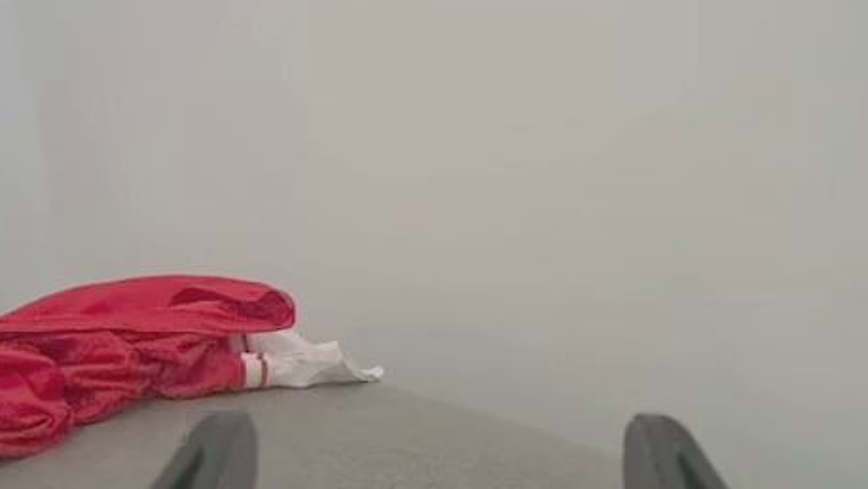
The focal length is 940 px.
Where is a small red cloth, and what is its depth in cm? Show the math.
Location: (112, 345)
Edges: (7, 314), (25, 453)
Apparent size = √((25 − 7)² + (453 − 314)²) = 140 px
Actual size ≈ 7.7 cm
Distance from the camera = focal length × actual size ÷ apparent size = 940 × 7.7 ÷ 140 = 51.7 cm
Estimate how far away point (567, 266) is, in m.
0.673
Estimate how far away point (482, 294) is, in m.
0.723
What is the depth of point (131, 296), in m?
0.557
